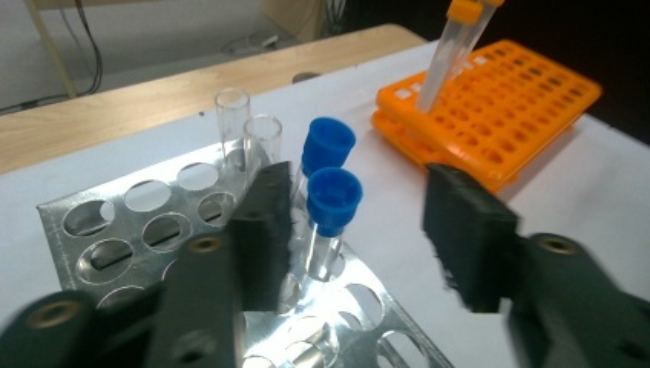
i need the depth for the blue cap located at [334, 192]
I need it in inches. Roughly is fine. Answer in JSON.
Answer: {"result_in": 4}
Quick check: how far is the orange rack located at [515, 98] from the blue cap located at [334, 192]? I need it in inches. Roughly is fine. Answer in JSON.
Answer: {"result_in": 12}
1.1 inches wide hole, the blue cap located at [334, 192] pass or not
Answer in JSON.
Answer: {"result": true}
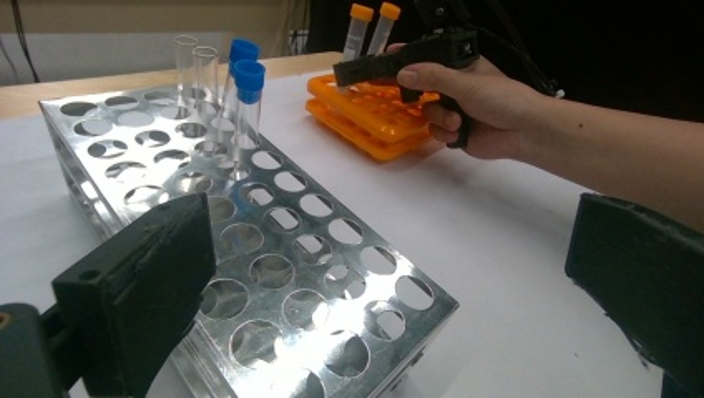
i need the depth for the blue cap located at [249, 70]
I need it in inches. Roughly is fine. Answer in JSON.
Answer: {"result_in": 8}
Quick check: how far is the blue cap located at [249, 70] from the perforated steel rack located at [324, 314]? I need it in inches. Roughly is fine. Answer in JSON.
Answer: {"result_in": 5}
